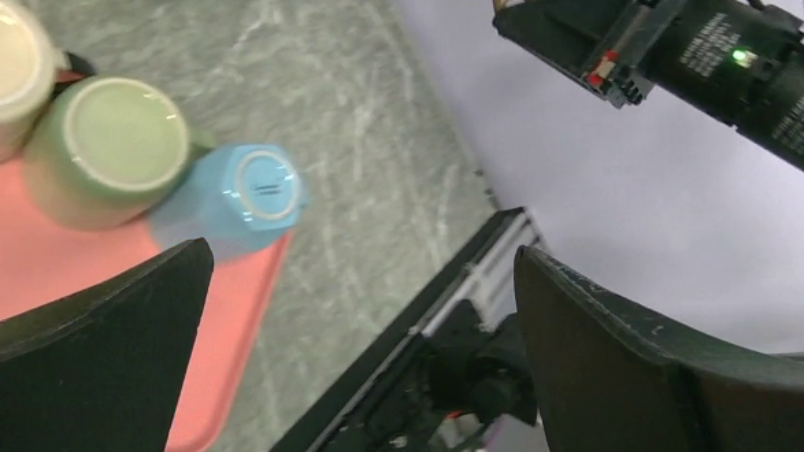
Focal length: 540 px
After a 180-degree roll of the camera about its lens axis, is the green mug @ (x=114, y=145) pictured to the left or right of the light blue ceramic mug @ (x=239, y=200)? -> Right.
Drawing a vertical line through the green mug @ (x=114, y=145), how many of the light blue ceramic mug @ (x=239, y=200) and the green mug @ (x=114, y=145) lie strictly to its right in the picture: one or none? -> One.
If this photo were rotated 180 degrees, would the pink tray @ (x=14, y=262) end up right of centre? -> Yes.
